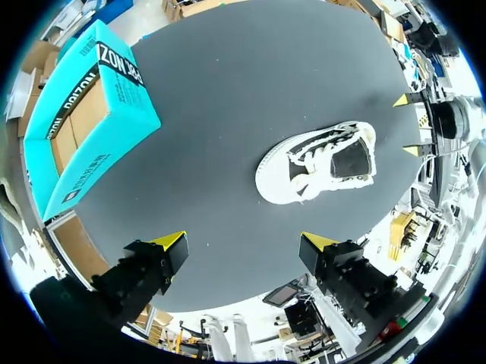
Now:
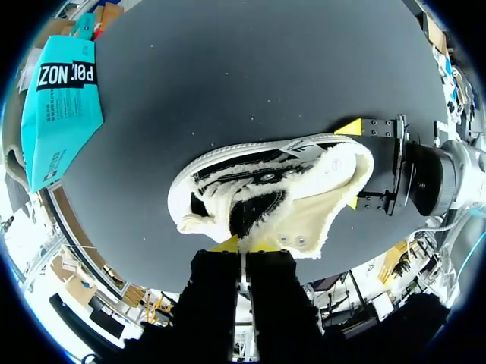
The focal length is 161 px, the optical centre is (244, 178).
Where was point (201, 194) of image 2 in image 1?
[302, 160]
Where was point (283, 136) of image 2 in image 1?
[326, 126]
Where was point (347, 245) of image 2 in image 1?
[370, 201]
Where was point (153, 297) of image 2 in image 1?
[171, 333]
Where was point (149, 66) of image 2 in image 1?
[216, 76]
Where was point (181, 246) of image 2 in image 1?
[253, 237]
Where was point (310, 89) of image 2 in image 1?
[330, 96]
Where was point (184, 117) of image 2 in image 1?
[259, 118]
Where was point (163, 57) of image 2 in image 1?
[230, 70]
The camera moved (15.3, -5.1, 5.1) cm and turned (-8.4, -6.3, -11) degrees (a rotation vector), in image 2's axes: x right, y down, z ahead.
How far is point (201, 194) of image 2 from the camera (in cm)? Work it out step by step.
In image 1: (302, 160)
Lens distortion: small
With the camera's turn undone = (302, 160) rotated by (8.4, 6.3, 11) degrees = (329, 148)
Parallax in x = 329 - 201 = 128 px
Pixels from centre = 329 - 244 = 85 px
Depth = (focal length * move right - pixels from centre * move ahead) / parallax = (161 * 15.3 - 85 * 5.1) / 128 = (2463.3 - 433.5) / 128 = 2029.8 / 128 = 15.9 cm
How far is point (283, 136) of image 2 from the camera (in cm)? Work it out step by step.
In image 1: (326, 126)
Lens distortion: too large to triangulate
Depth ~ 18.9 cm
